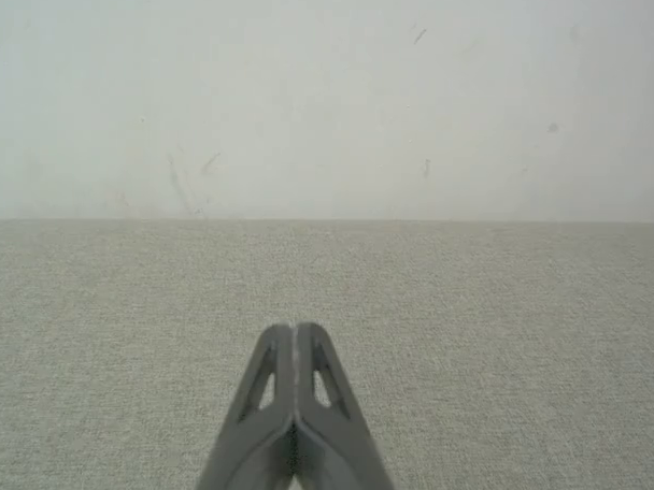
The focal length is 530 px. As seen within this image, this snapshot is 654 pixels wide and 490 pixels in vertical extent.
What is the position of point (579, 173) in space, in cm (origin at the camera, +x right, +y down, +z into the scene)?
(28.1, -7.9, 59.7)

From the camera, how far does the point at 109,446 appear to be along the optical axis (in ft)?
0.72

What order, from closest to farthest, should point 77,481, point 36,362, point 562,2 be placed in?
1. point 77,481
2. point 36,362
3. point 562,2

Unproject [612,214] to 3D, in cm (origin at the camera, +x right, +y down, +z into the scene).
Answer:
(33.5, -3.5, 62.7)

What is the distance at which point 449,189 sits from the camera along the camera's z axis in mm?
595

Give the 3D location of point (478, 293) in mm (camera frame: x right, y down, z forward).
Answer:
(94, 31, 331)

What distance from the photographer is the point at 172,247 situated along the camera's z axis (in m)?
0.38

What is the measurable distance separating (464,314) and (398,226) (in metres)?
0.12

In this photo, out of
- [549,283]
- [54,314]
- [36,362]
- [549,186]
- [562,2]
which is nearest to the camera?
[36,362]

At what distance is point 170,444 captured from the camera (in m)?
0.22

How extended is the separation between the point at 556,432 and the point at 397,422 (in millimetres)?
72

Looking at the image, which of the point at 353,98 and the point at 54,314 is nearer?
the point at 54,314

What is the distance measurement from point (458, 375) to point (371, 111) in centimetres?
34.2

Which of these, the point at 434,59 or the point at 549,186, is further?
the point at 549,186

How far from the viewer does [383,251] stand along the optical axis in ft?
1.25

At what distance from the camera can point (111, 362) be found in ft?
0.87

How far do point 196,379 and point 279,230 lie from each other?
17.5 cm

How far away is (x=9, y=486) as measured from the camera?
0.20 m

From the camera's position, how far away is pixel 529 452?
22.6 cm

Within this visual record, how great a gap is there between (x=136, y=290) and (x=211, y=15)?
28.4 cm

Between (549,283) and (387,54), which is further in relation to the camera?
(387,54)

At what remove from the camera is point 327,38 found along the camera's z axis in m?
0.50

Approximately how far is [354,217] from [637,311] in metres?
0.33
